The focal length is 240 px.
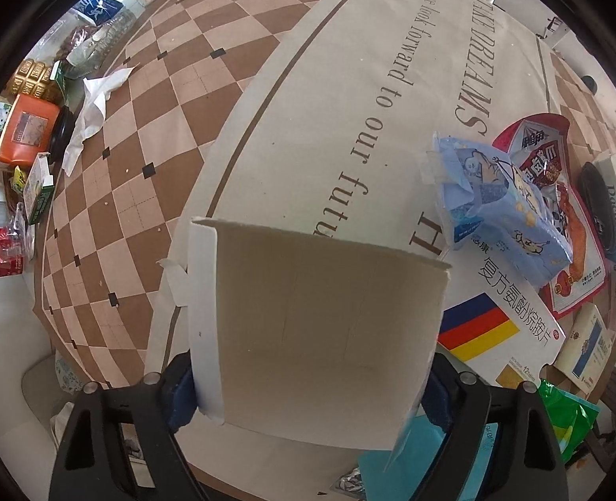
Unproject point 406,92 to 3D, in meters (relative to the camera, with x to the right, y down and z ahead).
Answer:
(0.068, -0.111, 0.133)

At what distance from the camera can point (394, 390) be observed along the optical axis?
6.6cm

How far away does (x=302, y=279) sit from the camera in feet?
0.23

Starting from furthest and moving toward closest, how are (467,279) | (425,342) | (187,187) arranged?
(187,187) → (467,279) → (425,342)

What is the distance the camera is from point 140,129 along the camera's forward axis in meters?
0.16

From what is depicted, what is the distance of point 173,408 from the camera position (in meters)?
0.06

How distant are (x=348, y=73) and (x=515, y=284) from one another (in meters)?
0.19

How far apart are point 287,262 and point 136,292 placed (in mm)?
168

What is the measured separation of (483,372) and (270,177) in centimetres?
20.4

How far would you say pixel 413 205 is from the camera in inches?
5.28

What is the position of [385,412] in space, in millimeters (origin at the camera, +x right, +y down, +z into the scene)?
(26, 54, 66)

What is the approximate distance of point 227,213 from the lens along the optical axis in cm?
15.0

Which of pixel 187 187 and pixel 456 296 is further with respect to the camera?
pixel 187 187

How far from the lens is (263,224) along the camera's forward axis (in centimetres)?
14.6

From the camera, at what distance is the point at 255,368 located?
0.07m

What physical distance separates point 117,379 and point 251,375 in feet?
0.76

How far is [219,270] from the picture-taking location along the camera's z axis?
0.07m

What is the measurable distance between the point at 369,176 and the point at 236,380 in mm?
126

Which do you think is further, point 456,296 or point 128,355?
point 128,355

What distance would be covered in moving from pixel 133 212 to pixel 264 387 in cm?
17.7

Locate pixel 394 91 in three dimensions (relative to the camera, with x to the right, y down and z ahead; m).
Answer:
(0.059, -0.111, 0.134)

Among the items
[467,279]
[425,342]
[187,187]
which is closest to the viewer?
[425,342]
